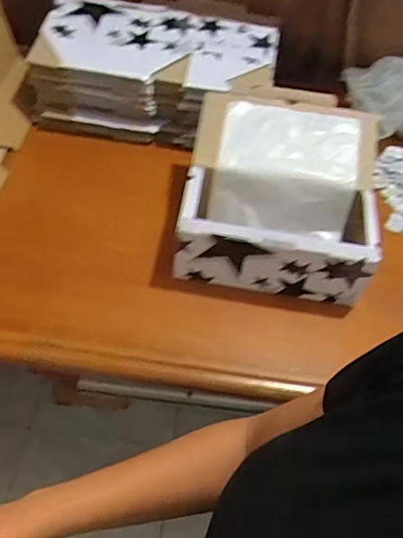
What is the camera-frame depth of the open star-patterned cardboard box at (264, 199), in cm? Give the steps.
Edge pixels: (178, 210), (380, 243)
Physical size parallel to the image plane ~ 32.5 cm
Size in pixels = sqrt((380 - 178)**2 + (243 - 210)**2) = 205 px
Focal length ~ 520 px
Distance = focal length * physical size / size in pixels = 520 * 32.5 / 205 = 82.4 cm
